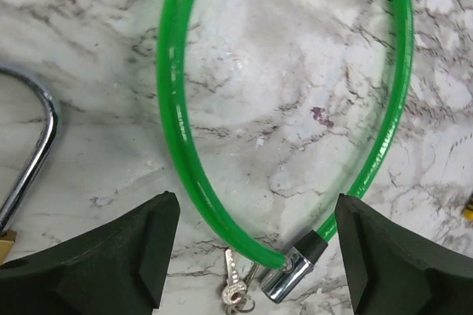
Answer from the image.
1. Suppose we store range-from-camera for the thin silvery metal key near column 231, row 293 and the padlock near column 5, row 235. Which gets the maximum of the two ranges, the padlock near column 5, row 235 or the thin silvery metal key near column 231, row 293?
The thin silvery metal key.
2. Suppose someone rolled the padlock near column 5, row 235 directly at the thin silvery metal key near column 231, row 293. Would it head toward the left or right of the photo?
Right.
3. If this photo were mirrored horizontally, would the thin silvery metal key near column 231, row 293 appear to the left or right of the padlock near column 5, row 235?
Left.
